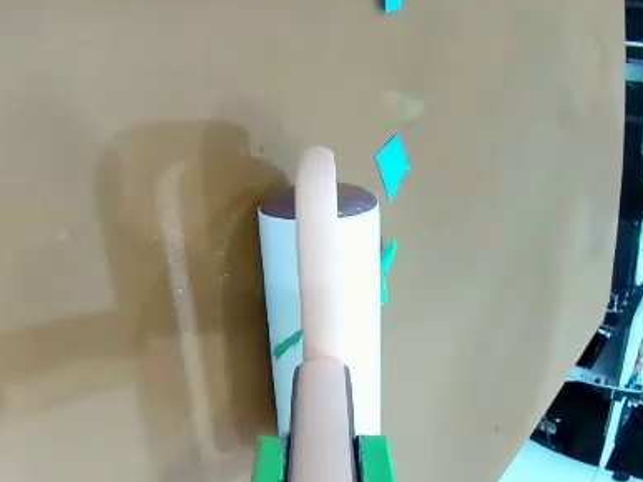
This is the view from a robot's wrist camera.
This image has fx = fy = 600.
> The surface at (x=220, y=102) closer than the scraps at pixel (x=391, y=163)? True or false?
true
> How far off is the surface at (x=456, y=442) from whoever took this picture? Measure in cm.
Maybe 42 centimetres.
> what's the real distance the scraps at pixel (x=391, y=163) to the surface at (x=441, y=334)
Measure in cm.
Estimated: 13 centimetres.
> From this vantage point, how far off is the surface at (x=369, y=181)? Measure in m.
Looks like 0.27 metres.
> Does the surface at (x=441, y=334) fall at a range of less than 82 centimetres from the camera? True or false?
true
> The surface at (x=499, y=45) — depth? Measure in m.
About 0.37 metres from the camera.
